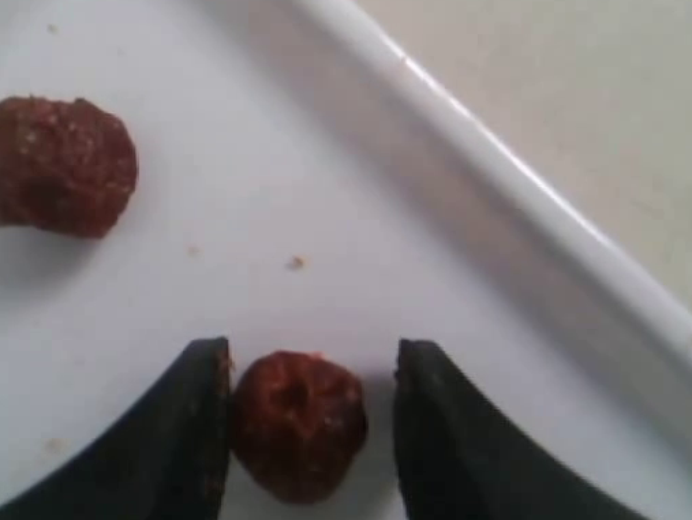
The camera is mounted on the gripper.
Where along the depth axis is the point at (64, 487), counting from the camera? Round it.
~3 inches

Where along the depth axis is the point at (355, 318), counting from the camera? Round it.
~5 inches

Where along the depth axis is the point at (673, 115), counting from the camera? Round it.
~5 inches

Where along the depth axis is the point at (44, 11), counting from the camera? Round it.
~5 inches

